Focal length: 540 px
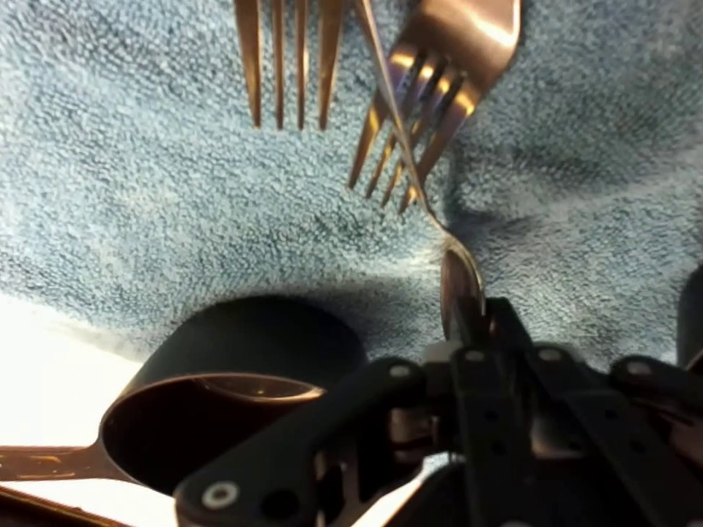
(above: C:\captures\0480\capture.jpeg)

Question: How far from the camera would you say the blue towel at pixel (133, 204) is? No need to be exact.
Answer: 18 centimetres

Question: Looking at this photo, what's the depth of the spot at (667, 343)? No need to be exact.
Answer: 20 centimetres

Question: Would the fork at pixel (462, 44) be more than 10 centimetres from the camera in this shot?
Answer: yes

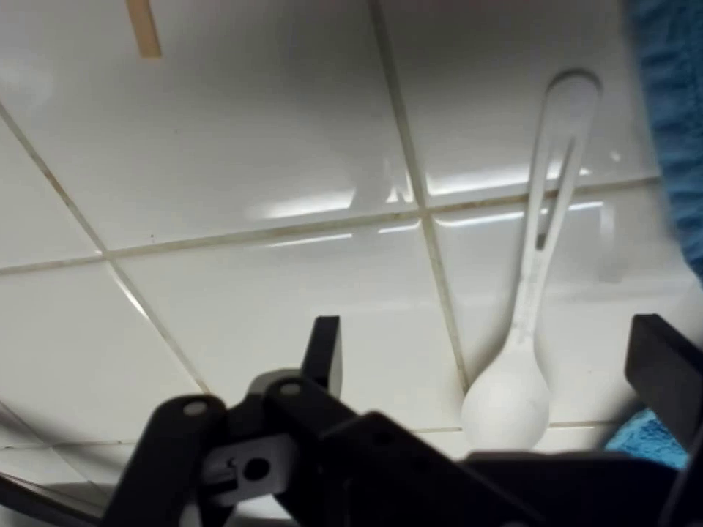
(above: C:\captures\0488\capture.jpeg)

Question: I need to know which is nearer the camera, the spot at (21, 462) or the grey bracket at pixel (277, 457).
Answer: the grey bracket at pixel (277, 457)

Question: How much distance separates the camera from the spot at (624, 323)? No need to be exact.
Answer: 17 centimetres

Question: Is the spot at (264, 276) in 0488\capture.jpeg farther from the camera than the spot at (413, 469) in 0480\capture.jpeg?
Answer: yes

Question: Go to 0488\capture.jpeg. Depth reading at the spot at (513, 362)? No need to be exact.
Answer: 19 centimetres

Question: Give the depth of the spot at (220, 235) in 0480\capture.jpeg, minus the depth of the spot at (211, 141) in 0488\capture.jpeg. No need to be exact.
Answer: 3 centimetres

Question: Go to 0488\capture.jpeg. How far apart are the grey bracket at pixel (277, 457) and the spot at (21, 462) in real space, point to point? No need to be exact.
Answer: 26 centimetres

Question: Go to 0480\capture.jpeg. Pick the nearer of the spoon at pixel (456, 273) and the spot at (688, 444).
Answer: the spot at (688, 444)

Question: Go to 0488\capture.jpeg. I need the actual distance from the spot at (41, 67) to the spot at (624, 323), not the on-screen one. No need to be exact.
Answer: 19 centimetres

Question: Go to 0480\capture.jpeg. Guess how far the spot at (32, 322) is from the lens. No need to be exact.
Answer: 22 centimetres

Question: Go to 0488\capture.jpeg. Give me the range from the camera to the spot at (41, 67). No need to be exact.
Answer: 15 centimetres

